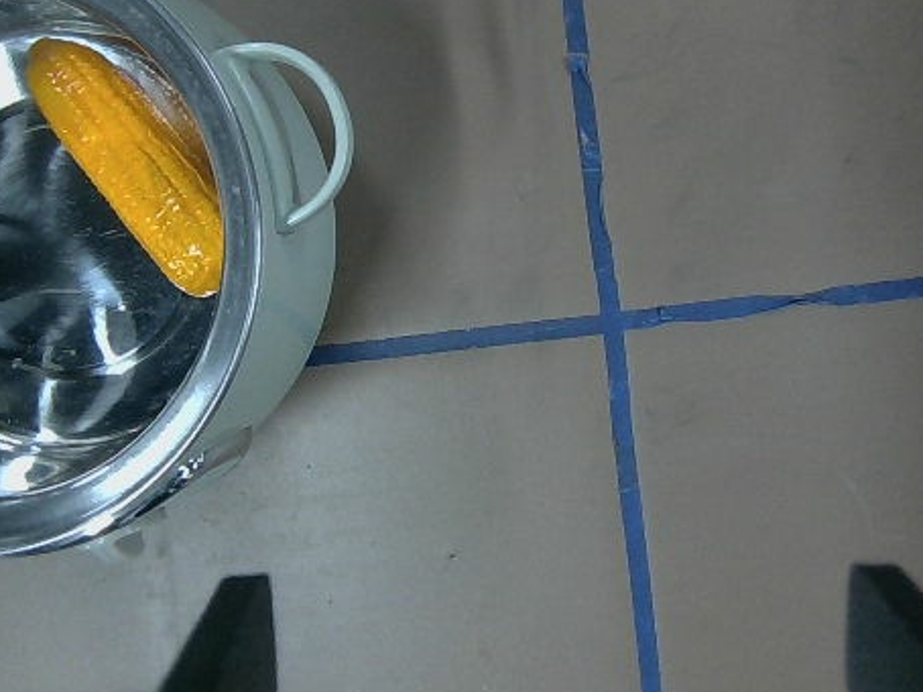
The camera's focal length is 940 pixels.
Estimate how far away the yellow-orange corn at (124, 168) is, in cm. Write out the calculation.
Real span: about 4.3 cm
Edge pixels: (96, 190), (175, 129)
Span in pixels = sqrt((175 - 96)^2 + (190 - 129)^2) = 100 px
Distance = focal length * real span / span in pixels = 940 * 4.3 / 100 = 40.4 cm
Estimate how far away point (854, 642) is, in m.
0.143
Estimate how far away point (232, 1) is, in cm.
47.4
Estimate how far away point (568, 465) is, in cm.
47.2
